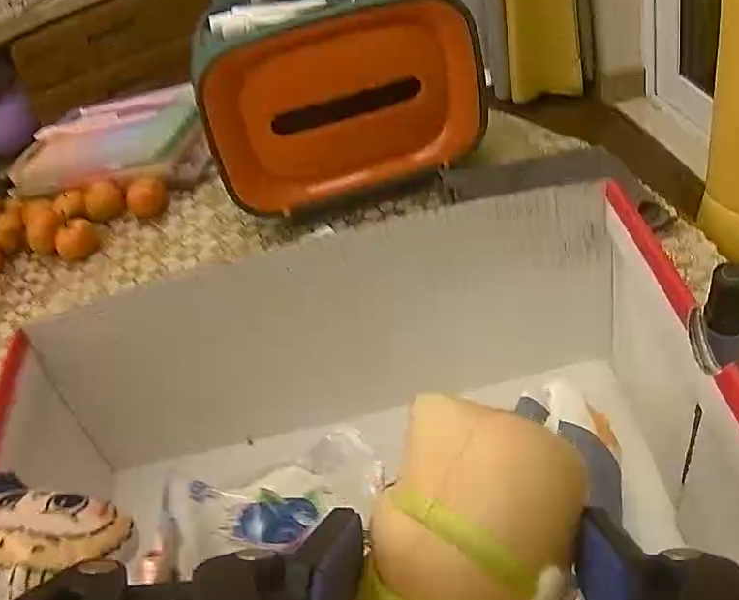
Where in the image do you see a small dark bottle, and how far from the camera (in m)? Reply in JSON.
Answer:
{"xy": [725, 309], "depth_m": 0.304}

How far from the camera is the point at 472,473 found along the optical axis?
0.13 metres

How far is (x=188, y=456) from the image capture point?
1.219ft

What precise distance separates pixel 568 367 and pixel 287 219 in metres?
0.26

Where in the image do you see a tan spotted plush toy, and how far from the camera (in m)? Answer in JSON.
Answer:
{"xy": [478, 546], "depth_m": 0.119}

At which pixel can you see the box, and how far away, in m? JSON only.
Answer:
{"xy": [333, 314], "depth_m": 0.326}

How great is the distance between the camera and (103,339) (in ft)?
1.05

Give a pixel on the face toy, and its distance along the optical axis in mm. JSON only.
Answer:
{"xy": [38, 536], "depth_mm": 164}

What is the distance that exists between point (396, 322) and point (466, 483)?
0.679 feet

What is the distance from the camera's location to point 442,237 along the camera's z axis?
1.005 ft

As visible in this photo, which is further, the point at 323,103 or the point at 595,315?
the point at 323,103

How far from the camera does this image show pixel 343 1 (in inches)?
17.08

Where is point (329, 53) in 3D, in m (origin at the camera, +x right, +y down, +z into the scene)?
(-0.028, -0.158, 0.446)

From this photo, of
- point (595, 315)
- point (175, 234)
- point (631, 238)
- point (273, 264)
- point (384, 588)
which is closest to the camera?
point (384, 588)

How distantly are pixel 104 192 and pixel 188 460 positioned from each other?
1.033 ft

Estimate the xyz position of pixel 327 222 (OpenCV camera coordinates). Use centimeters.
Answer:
(-3.1, -5.6, 52.0)

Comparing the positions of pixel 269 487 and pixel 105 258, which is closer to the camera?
pixel 269 487

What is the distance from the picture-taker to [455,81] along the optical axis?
0.47 meters

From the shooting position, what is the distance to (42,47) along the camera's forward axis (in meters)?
1.54

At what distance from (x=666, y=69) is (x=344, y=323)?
55.68 inches

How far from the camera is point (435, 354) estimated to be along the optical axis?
0.35 meters
